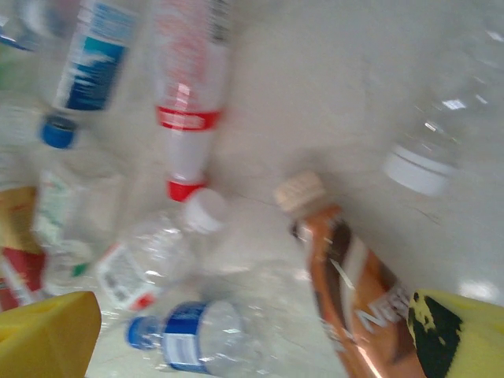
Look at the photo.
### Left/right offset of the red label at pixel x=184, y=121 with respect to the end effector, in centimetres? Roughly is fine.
left by 5

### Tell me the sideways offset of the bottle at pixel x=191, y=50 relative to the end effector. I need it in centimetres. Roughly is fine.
left by 4

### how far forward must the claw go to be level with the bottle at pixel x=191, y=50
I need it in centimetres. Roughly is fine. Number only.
14

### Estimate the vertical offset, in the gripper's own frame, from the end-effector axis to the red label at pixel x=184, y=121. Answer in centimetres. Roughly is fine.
up by 2

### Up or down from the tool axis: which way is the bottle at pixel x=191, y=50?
up

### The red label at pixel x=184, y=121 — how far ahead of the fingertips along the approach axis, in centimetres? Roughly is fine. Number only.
14

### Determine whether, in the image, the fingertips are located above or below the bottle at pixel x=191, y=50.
below

